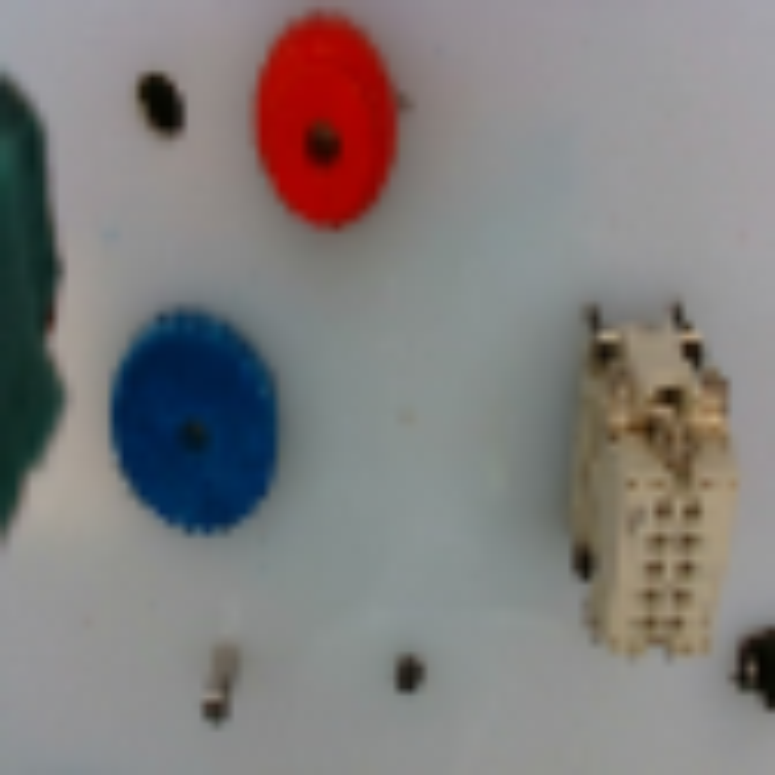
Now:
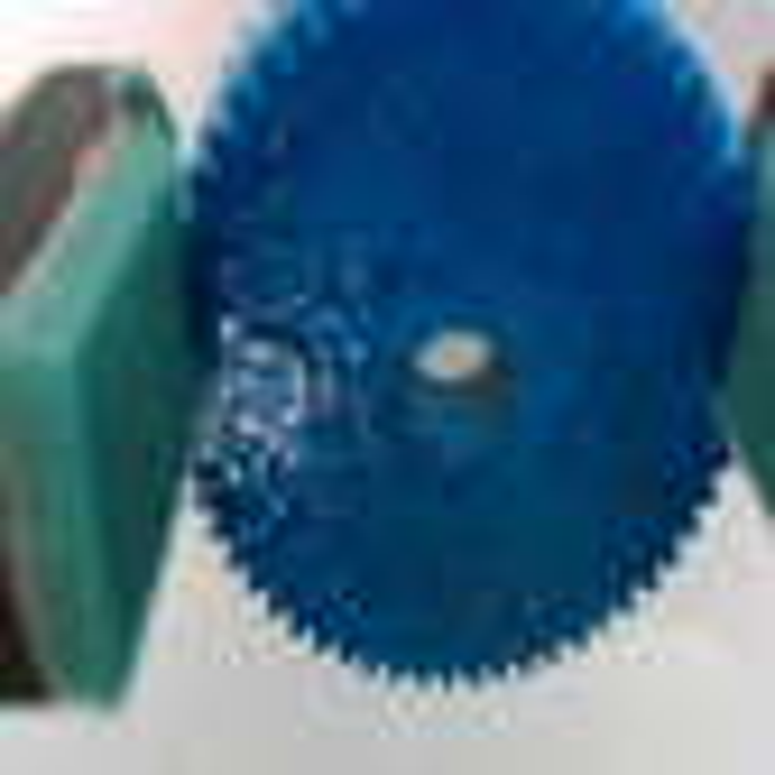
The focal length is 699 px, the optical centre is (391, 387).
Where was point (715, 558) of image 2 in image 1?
out of view
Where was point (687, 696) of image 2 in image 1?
out of view
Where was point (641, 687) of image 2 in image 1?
out of view
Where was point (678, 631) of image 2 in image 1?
out of view
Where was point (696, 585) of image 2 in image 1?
out of view
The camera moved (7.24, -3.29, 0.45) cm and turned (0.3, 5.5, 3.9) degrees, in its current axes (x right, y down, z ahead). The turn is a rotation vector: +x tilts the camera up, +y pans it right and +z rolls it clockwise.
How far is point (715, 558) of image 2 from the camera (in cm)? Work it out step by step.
In image 1: out of view, so can't triangulate
Estimated depth ≈ 41.2 cm
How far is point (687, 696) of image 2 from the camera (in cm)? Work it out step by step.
In image 1: out of view, so can't triangulate
Estimated depth ≈ 41.1 cm
